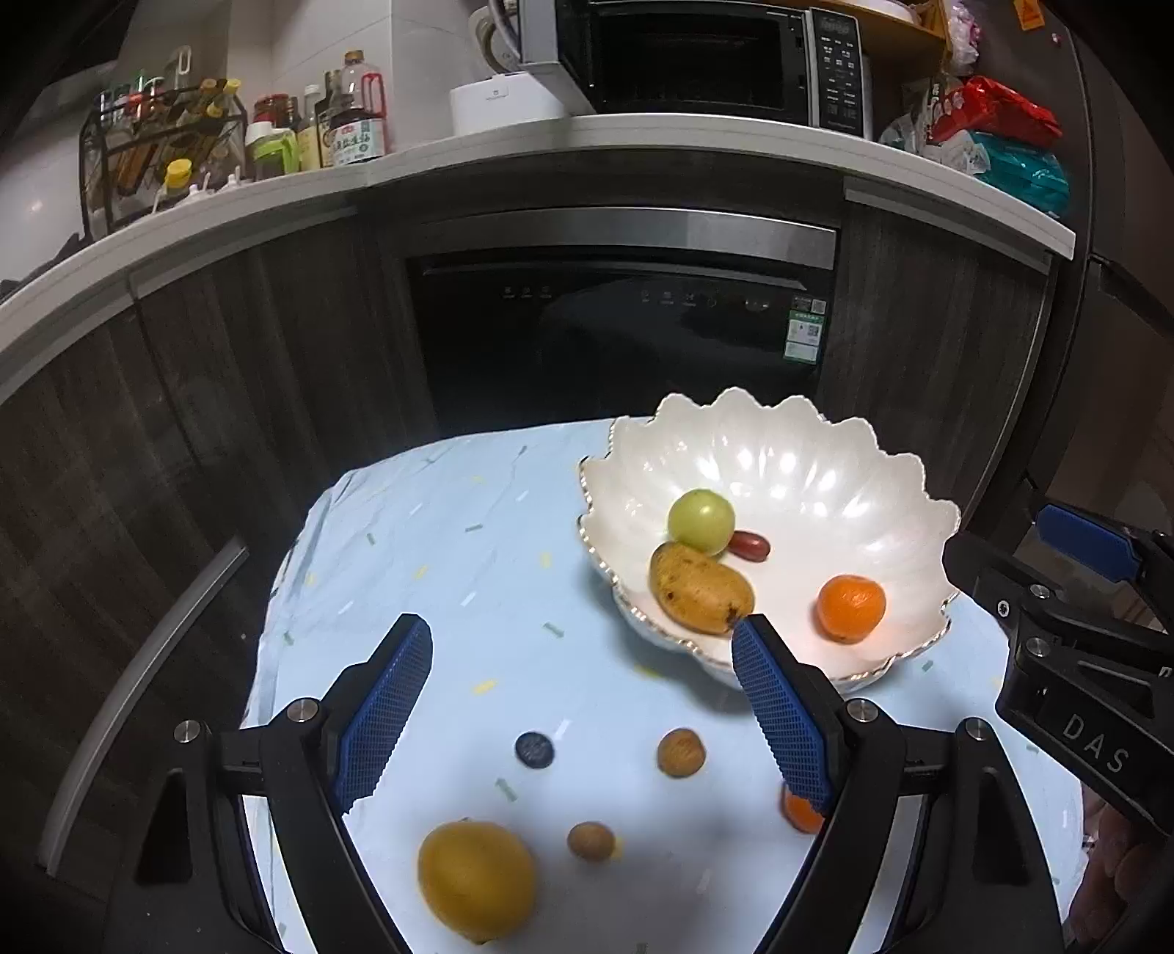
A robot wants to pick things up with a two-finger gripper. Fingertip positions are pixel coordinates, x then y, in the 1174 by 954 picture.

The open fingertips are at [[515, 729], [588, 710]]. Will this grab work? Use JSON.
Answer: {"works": false, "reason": "slips"}

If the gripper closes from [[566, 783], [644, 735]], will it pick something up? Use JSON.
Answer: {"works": false, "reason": "misses"}

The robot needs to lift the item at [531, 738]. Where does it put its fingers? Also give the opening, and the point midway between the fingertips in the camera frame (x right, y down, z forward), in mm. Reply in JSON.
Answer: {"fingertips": [[497, 762], [571, 738]], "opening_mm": 43, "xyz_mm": [-25, 137, 219]}

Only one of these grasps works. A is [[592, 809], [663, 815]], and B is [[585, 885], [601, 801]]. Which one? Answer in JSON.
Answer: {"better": "B", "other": "slips"}

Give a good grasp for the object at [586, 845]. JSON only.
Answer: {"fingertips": [[547, 842], [635, 841]]}

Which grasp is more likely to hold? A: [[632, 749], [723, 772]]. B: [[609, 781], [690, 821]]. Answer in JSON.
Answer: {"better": "A", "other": "misses"}

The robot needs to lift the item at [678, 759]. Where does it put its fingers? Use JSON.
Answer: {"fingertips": [[641, 737], [719, 773]]}

